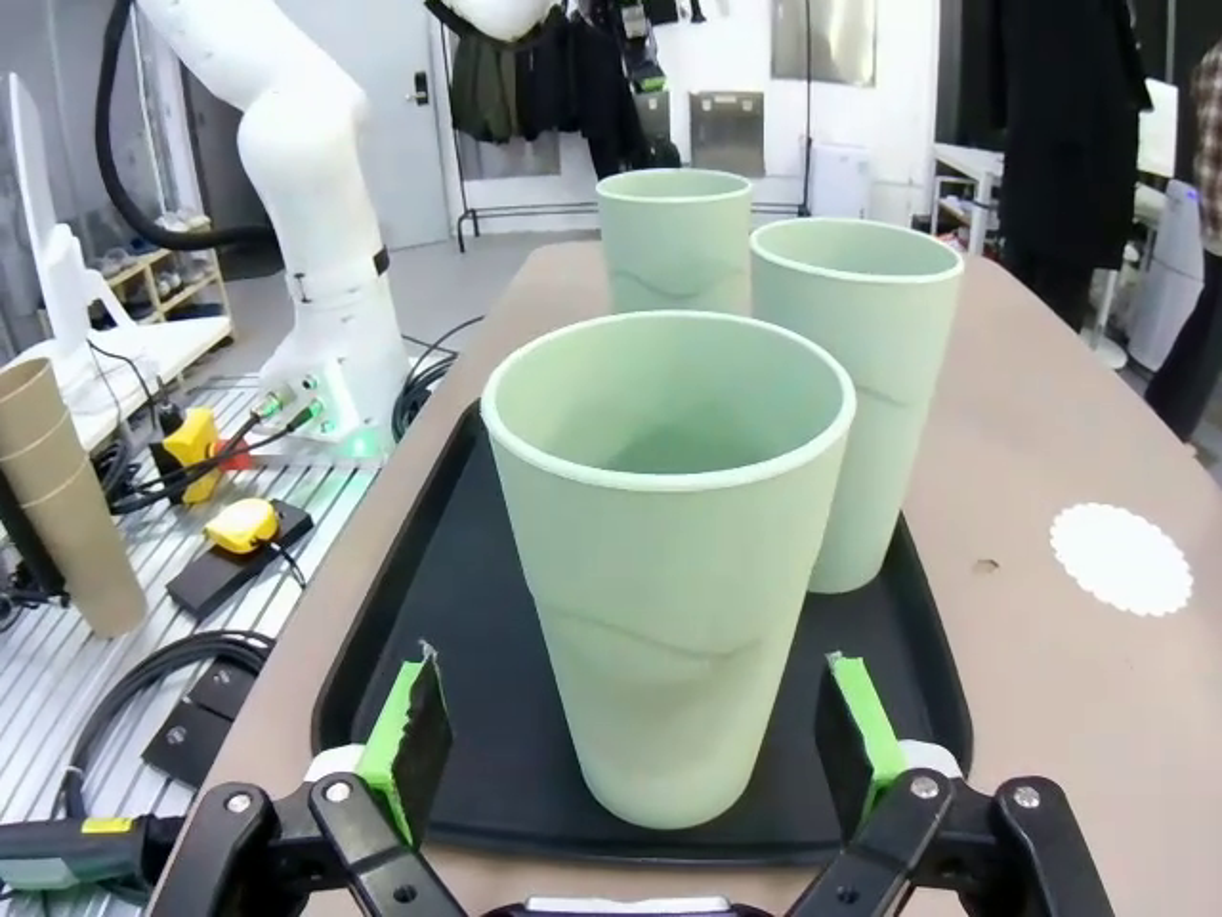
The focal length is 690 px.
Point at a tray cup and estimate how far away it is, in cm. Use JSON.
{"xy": [669, 444], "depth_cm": 21.1}
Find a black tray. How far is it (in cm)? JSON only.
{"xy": [447, 591], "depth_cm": 33.4}
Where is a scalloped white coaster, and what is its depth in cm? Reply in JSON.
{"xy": [1117, 554], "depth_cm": 32.0}
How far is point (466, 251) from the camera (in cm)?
391.7
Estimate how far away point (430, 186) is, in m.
3.800
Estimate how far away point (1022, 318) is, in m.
0.604
